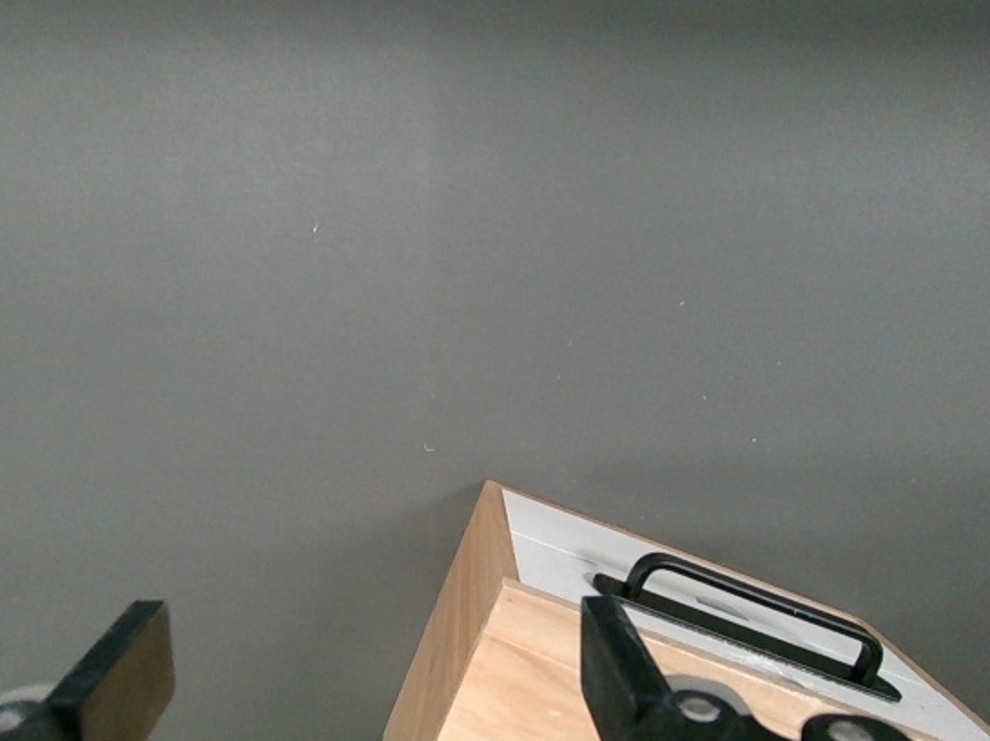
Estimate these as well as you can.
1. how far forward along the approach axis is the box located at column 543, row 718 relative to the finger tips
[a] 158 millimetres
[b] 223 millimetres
[b] 223 millimetres
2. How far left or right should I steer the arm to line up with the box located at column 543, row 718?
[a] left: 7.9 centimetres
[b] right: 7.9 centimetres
[b] right: 7.9 centimetres
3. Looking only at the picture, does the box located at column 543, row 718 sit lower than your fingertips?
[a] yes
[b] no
[a] yes
